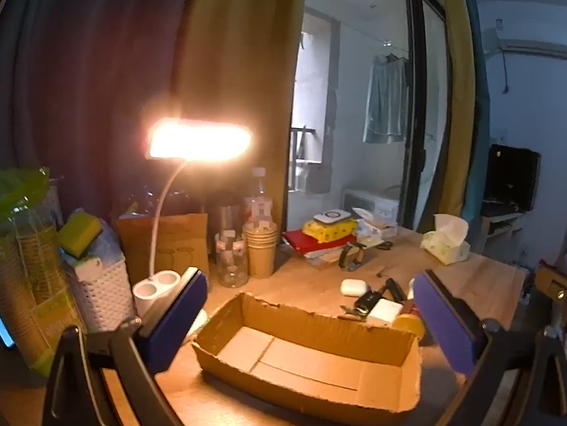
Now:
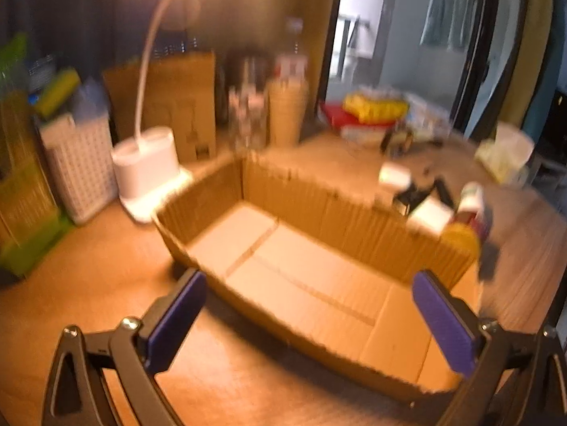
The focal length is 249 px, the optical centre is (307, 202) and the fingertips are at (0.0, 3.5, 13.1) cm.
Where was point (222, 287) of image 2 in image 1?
[245, 375]
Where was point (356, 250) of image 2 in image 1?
[333, 348]
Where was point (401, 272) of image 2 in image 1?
[367, 355]
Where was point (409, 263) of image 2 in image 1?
[371, 349]
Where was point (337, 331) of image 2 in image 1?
[332, 397]
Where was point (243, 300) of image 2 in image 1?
[263, 381]
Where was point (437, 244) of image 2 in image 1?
[388, 332]
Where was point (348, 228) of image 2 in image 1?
[324, 334]
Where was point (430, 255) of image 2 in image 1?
[384, 341]
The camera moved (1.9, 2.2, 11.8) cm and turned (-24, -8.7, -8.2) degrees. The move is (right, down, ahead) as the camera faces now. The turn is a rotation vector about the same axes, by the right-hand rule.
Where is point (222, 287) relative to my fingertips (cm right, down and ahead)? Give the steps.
Match in image 1: (245, 375)
Lens distortion: too large to triangulate
Estimated depth: about 15.8 cm
Right of the camera: about -5.9 cm
Down from the camera: about 5.8 cm
From the fingertips = (right, down, depth) - fingertips = (-5.9, 5.8, 15.8) - (0.0, 3.5, 13.1) = (-5.9, 2.3, 2.7) cm
Between the fingers? no
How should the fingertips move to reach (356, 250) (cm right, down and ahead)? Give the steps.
Match in image 1: (333, 348)
Lens distortion: too large to triangulate
Estimated depth: about 24.2 cm
Right of the camera = (x - centre x) * depth / focal length = (356 - 307) * 24.2 / 249 = 4.8 cm
Down from the camera = (y - centre y) * depth / focal length = (250 - 202) * 24.2 / 249 = 4.7 cm
From the fingertips = (right, down, depth) - fingertips = (4.8, 4.7, 24.2) - (0.0, 3.5, 13.1) = (4.8, 1.2, 11.1) cm
Between the fingers? no
